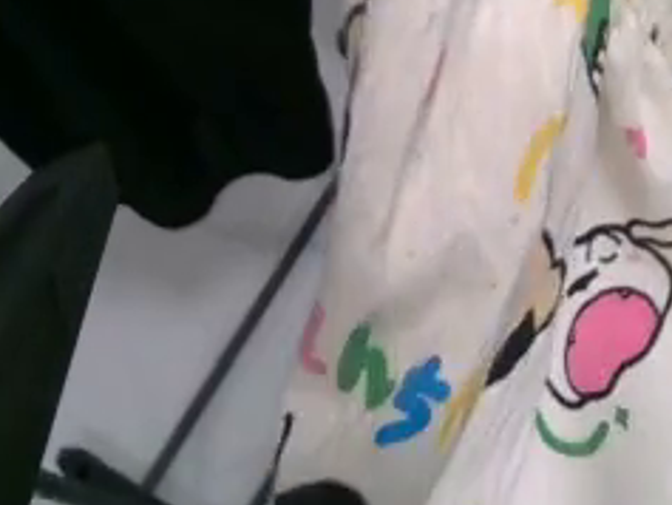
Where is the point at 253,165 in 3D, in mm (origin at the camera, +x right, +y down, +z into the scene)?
(-80, -87, 921)

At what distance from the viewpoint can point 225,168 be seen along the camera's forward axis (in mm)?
914

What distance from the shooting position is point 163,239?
1339 mm

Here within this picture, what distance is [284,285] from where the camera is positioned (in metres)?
1.291

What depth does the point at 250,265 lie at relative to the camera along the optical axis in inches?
51.59

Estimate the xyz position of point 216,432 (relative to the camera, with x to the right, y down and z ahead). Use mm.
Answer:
(-152, 232, 1216)

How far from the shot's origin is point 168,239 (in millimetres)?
1338

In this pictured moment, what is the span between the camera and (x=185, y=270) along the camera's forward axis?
1321 mm

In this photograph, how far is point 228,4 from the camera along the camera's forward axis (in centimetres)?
70.7

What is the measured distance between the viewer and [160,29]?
2.380ft

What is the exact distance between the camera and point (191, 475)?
1.198 m
